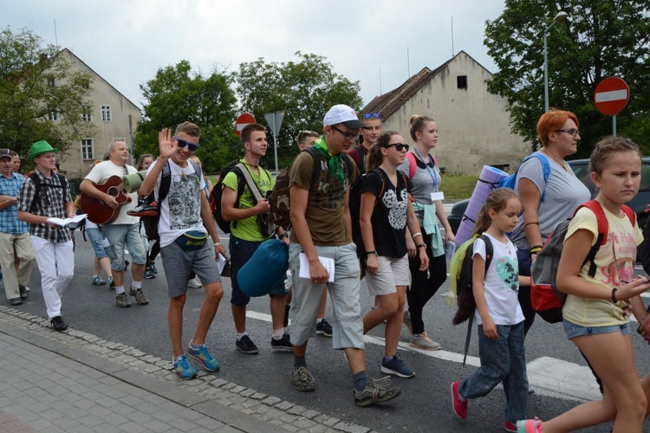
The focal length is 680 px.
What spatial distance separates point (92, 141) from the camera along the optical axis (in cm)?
6431

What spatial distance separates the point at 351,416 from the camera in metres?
4.26

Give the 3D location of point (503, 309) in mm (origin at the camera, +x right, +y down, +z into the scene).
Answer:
(1011, 529, 3867)

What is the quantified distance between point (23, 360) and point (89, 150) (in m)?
62.6

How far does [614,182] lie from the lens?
3.04 meters

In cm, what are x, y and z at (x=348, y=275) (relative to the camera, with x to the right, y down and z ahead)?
(16, 40, 455)

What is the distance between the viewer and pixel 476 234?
4.09 meters

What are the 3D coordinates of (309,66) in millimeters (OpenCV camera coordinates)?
(-1346, -13342, 60469)

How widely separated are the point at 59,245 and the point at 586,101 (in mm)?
28022

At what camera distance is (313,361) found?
18.0ft

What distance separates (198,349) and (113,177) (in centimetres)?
356

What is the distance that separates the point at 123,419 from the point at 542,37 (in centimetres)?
3039

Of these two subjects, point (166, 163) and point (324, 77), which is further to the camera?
point (324, 77)

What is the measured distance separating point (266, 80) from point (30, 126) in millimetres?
22026

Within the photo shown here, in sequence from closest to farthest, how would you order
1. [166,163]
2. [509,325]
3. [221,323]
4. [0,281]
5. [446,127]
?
1. [509,325]
2. [166,163]
3. [221,323]
4. [0,281]
5. [446,127]

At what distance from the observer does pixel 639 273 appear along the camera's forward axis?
886 centimetres

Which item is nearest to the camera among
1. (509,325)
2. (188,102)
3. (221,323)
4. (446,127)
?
(509,325)

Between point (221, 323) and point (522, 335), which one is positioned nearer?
point (522, 335)

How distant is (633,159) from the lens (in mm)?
3041

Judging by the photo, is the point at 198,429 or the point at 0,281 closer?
the point at 198,429

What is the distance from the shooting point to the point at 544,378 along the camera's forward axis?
4.84m

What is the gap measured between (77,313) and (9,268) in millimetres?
1343

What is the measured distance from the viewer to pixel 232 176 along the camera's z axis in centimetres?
551
